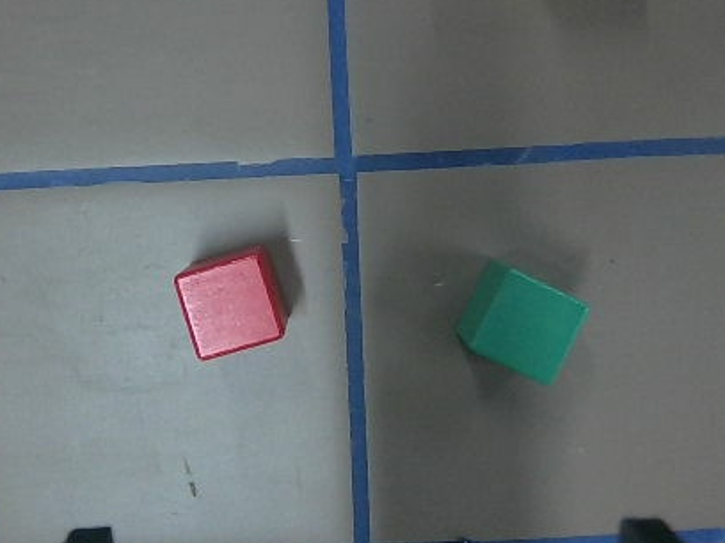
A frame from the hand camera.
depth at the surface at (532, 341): 448 millimetres
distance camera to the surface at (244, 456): 501 millimetres
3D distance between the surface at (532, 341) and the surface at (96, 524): 285 millimetres
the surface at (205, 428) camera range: 497 millimetres
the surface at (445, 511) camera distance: 512 millimetres
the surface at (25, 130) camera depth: 465 millimetres
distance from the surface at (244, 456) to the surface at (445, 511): 127 millimetres
